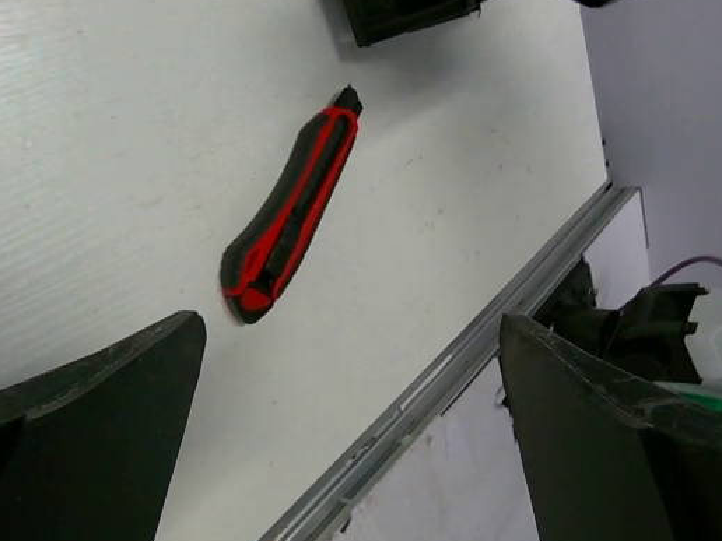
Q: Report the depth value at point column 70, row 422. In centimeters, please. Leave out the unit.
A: 8.8
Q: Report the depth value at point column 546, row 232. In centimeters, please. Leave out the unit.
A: 57.5
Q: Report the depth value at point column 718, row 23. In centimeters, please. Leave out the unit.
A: 58.9
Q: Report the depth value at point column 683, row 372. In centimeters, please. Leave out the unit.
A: 47.0
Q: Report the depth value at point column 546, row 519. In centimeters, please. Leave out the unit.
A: 11.2
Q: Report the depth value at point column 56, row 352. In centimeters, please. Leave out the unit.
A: 25.1
